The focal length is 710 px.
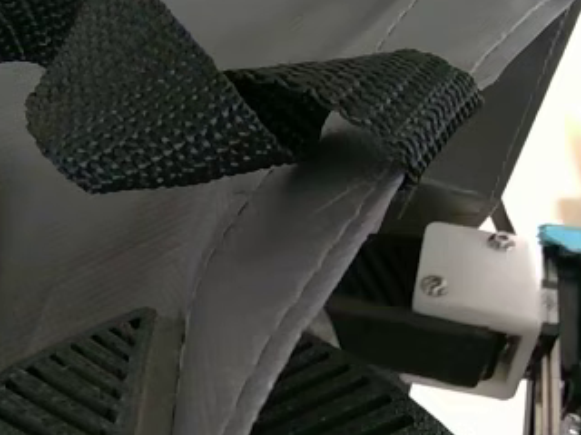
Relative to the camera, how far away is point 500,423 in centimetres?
45.8

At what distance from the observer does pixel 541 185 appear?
565 mm

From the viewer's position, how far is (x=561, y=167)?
0.584m

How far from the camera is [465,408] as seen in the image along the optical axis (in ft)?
1.484
